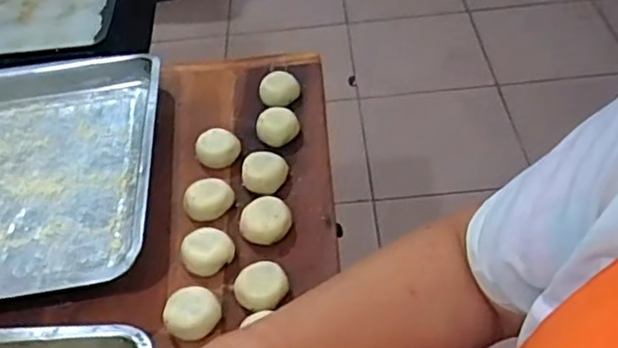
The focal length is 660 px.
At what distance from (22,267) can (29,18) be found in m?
0.63

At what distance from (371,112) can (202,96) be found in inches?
36.74

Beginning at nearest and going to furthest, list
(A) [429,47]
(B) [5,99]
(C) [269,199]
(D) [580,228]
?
(D) [580,228] < (C) [269,199] < (B) [5,99] < (A) [429,47]

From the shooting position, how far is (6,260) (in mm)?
721

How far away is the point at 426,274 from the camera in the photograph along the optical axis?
41.8 cm

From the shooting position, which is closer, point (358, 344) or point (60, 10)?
point (358, 344)

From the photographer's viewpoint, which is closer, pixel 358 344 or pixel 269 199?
pixel 358 344

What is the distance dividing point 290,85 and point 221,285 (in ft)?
0.99

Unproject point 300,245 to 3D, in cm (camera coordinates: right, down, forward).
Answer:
(-0.9, 7.6, 69.8)

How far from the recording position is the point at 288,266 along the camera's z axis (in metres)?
0.68

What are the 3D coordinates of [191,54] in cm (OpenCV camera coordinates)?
(-40.3, -41.0, 224.9)

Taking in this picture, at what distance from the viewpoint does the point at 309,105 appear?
85.2 centimetres

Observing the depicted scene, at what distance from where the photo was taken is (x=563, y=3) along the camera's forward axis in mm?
1897

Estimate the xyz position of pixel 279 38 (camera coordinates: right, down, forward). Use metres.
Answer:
(-0.102, -0.466, 2.255)

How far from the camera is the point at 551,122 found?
1.65 metres

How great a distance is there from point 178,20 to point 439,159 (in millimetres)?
1155

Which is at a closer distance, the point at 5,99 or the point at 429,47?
the point at 5,99

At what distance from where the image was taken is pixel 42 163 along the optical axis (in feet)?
2.75

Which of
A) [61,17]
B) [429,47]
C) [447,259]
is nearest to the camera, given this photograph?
[447,259]

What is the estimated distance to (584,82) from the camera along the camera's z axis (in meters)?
1.71

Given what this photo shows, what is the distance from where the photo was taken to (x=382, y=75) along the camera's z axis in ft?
6.20

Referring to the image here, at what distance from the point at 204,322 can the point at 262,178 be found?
19.8cm

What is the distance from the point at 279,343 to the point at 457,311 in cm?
13.1
